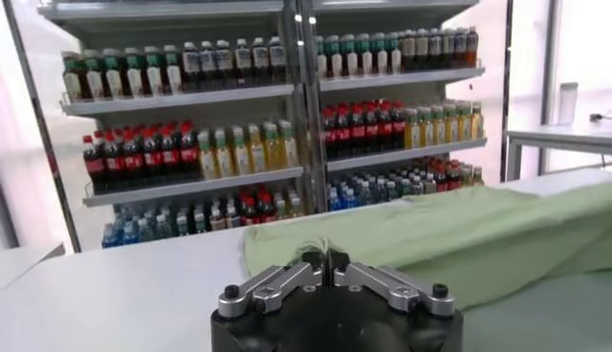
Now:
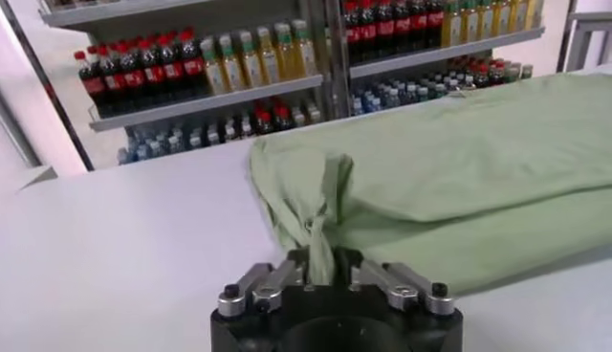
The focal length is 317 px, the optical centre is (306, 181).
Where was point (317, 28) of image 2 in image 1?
[300, 128]
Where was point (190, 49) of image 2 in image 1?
[188, 139]
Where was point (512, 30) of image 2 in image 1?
[461, 138]
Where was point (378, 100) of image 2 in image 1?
[351, 191]
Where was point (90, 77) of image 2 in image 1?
[93, 158]
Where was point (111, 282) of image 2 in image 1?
[134, 340]
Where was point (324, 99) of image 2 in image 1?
[304, 188]
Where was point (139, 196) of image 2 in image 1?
[149, 272]
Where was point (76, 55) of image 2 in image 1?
[85, 139]
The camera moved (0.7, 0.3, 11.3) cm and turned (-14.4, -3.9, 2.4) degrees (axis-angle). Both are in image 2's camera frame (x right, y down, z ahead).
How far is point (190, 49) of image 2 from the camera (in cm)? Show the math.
Same point in image 1: (188, 139)
Lens distortion: small
With the camera's turn undone = (188, 139) rotated by (14.4, 3.9, -2.4) degrees = (202, 60)
Parallax in x = 202 − 190 = 12 px
Pixels from centre = 202 − 306 = -104 px
Depth = (focal length × move right − pixels from centre × move ahead) / parallax = (317 × 0.7 − (-104) × 11.3) / 12 = (221.9 − (-1175.2)) / 12 = 1397.1 / 12 = 116.4 cm
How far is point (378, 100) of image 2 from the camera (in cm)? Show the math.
Same point in image 1: (351, 191)
Lens distortion: small
With the camera's turn undone = (351, 191) rotated by (14.4, 3.9, -2.4) degrees = (373, 107)
Parallax in y = 107 − 100 = 7 px, too small to triangulate
Depth ≈ 134.9 cm
